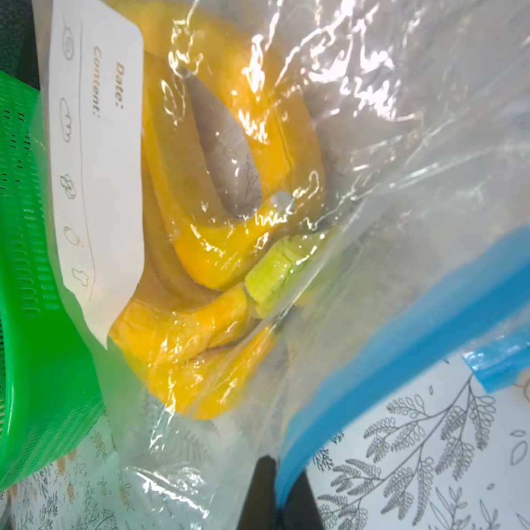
### Do you agree or disagree: the gripper isn't to the right of the blue zip strip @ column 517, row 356 in the wrist camera image. Answer in JSON.
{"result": "agree"}

### To push the blue zip strip toward the gripper, which side of it should your hand go on, right or left, as seen from the camera? Answer in JSON.
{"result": "right"}

